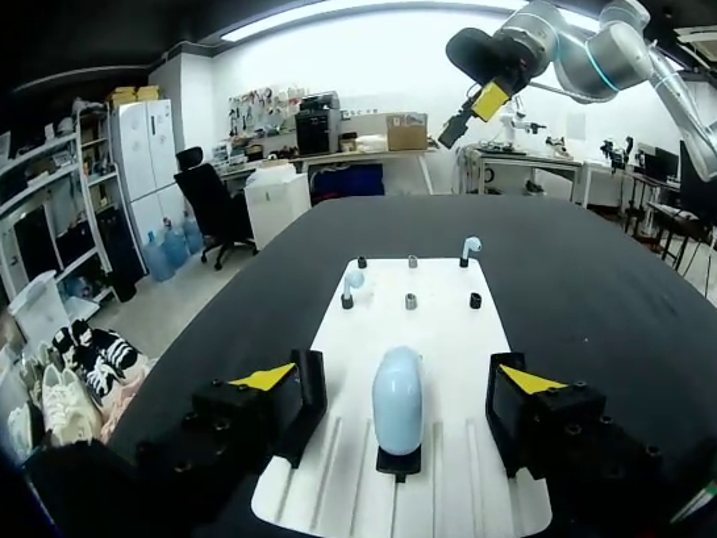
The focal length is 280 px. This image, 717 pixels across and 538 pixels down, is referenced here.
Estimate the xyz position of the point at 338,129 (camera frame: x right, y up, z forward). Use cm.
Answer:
(-23.6, 139.0, 253.9)

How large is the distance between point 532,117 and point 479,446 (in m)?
3.29

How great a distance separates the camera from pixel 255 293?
32.6cm

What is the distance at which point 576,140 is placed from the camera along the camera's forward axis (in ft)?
6.17

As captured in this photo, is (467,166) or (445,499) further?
(467,166)

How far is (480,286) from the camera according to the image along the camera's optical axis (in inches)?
10.55

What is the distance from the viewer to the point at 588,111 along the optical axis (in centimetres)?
198.5

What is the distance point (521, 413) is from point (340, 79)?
333.2cm

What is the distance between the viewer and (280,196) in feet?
6.84

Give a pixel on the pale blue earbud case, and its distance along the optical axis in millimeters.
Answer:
[395, 407], 108 millimeters

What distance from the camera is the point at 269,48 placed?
252.9cm

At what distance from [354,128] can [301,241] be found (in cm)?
270.5

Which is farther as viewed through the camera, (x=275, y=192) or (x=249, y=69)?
(x=249, y=69)

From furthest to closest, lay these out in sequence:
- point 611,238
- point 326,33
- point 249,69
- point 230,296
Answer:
point 249,69, point 326,33, point 611,238, point 230,296

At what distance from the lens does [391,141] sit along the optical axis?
7.321ft

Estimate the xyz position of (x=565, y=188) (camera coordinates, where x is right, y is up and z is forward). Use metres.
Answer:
(2.367, 0.955, 2.477)

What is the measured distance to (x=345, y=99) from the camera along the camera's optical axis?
105.42 inches

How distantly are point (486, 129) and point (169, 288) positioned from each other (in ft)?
11.51
